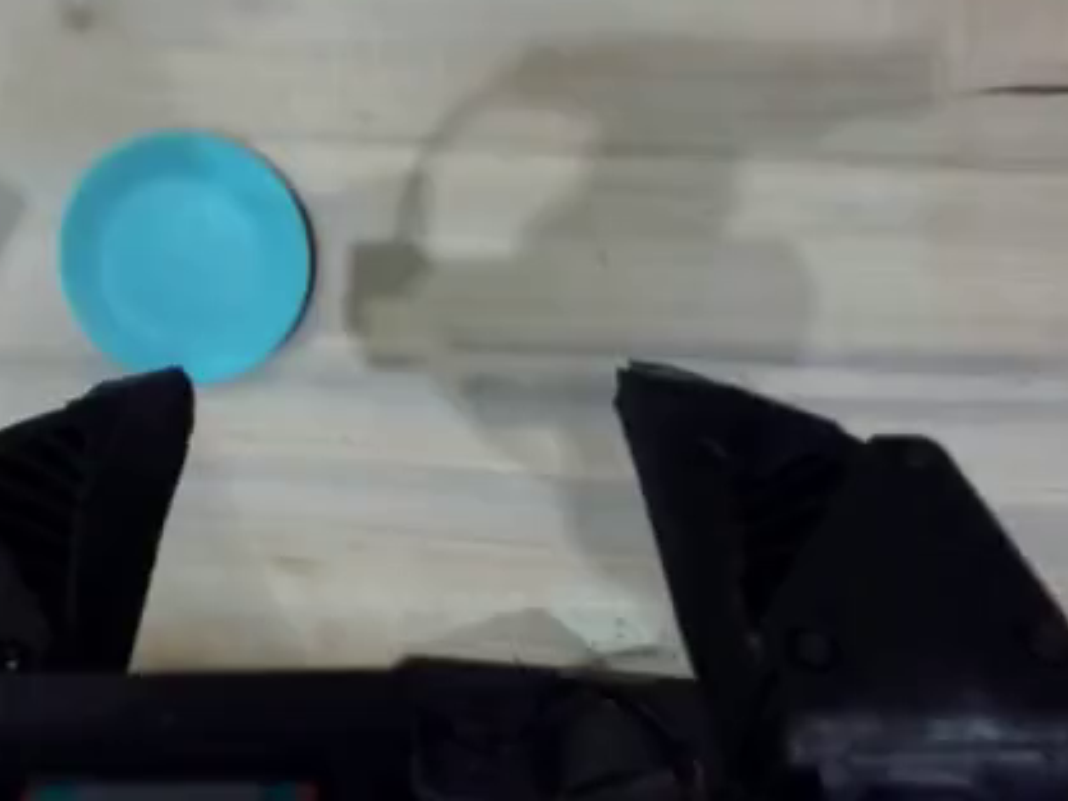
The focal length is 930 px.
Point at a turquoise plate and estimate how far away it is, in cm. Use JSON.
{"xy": [187, 253], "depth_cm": 42.0}
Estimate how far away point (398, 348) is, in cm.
42.3
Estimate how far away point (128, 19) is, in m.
0.406
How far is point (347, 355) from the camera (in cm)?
42.6
